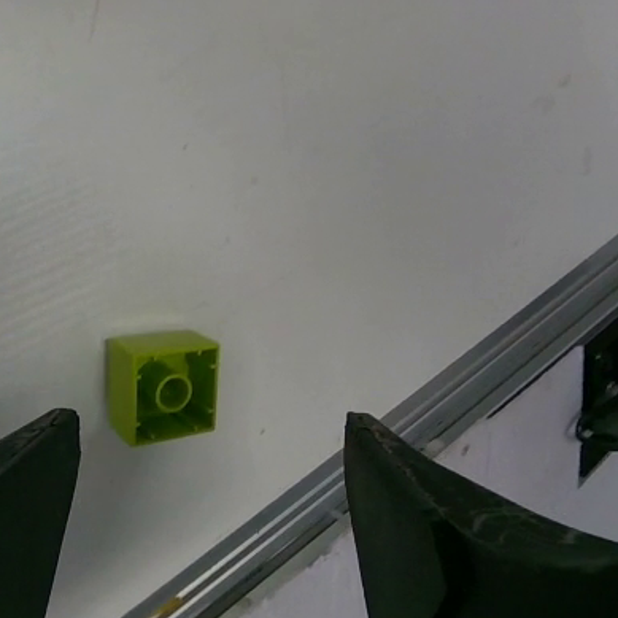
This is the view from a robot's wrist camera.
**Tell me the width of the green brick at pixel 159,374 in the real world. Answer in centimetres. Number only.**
3.7

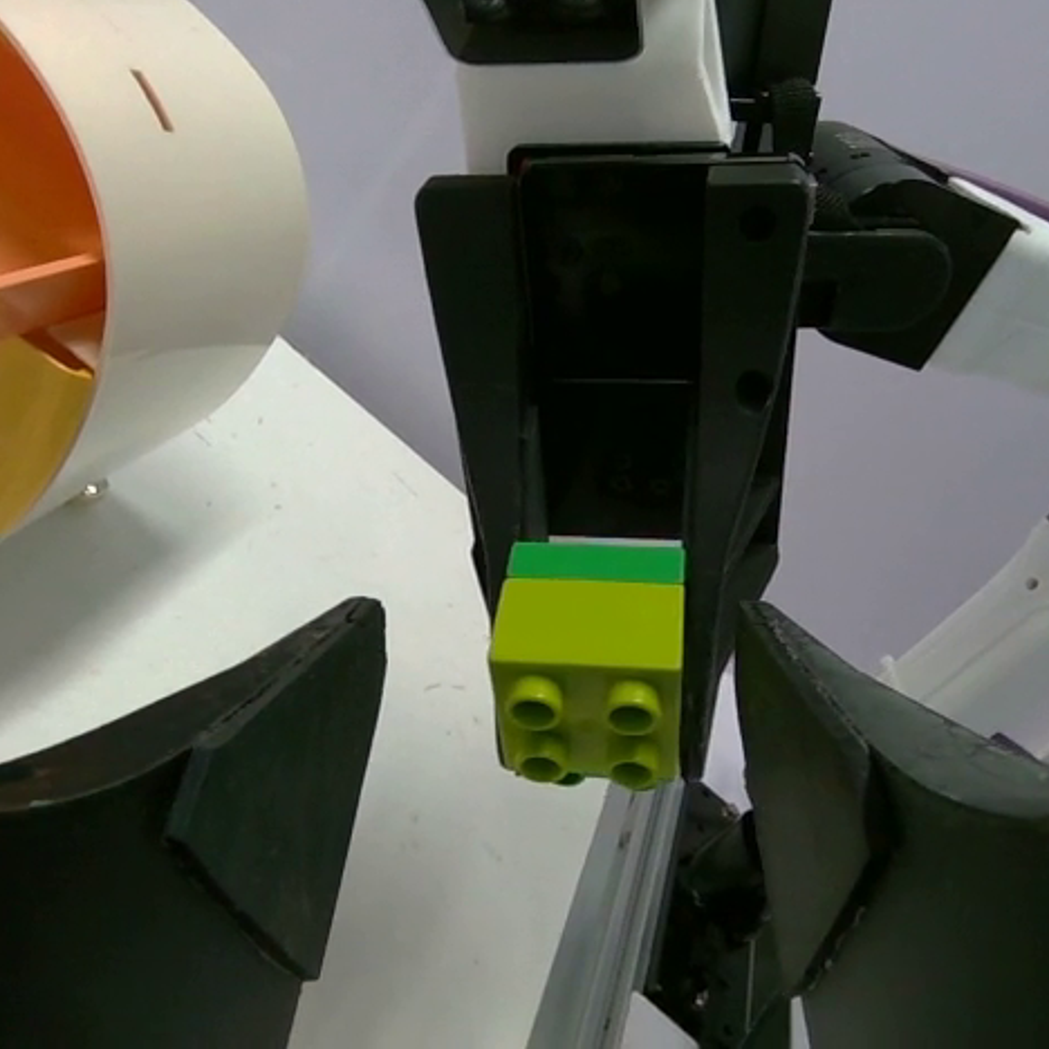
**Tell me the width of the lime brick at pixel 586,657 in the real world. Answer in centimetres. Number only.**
3.1

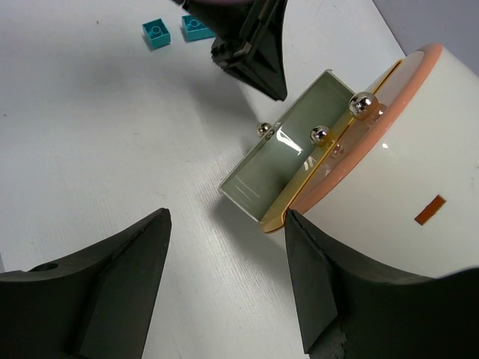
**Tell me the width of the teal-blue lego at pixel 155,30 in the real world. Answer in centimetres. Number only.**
3.5

